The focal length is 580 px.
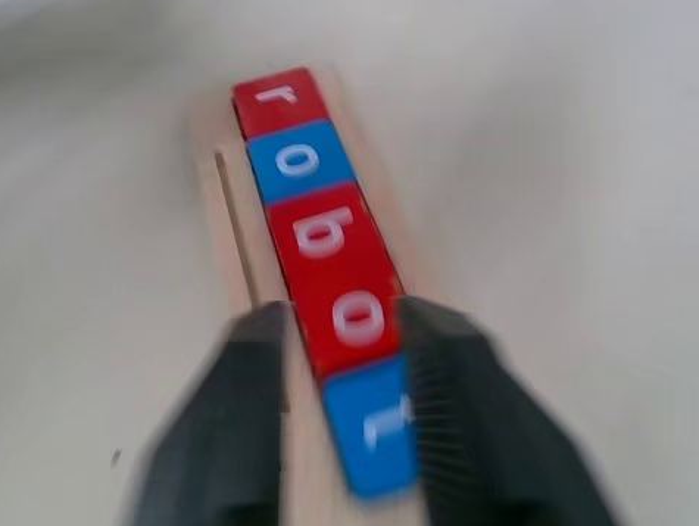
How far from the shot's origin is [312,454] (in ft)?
0.49

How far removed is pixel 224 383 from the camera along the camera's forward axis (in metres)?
0.07

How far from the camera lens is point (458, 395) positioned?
7.2 centimetres

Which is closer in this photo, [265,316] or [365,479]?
[265,316]

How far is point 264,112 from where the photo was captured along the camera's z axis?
0.698 ft

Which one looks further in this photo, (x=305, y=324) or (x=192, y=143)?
(x=192, y=143)

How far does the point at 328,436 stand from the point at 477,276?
70mm

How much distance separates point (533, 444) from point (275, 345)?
0.03 meters

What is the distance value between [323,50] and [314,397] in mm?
161

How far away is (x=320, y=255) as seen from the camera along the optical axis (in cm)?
17.2

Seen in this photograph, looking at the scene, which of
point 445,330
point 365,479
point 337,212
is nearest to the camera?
point 445,330

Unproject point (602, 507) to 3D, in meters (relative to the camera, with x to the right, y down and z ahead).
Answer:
(0.027, 0.026, 0.064)

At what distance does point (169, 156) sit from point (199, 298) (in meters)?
0.07

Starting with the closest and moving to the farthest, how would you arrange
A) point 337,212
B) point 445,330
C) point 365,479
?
1. point 445,330
2. point 365,479
3. point 337,212

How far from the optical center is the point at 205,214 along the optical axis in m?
0.20

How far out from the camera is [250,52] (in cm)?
26.0

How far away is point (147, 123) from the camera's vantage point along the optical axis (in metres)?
0.24

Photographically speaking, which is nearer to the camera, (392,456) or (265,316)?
(265,316)

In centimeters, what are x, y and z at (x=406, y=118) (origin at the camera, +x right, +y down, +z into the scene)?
(2.2, -5.5, 22.6)

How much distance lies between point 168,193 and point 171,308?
0.165ft

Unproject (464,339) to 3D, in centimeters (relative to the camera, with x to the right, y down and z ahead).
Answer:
(1.5, 1.0, 7.9)

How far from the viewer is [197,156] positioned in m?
0.22

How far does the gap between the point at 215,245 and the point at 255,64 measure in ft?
0.33
